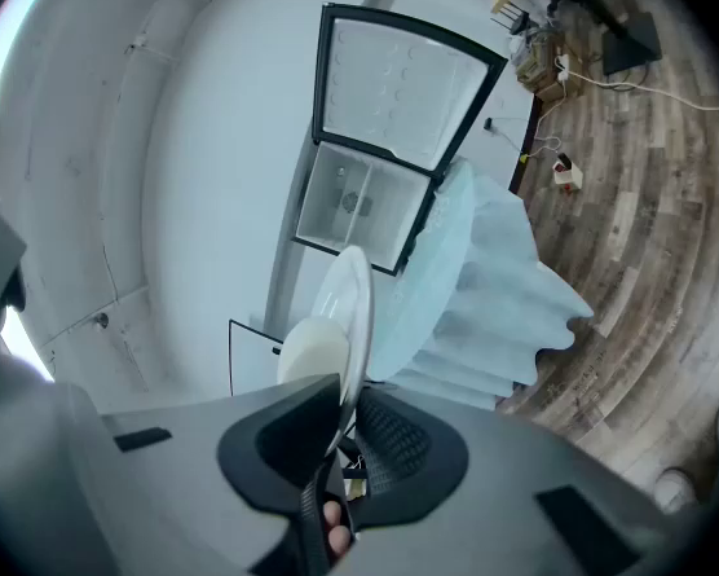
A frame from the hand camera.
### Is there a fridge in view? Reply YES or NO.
YES

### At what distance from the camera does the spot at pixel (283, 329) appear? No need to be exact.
around 1.60 meters

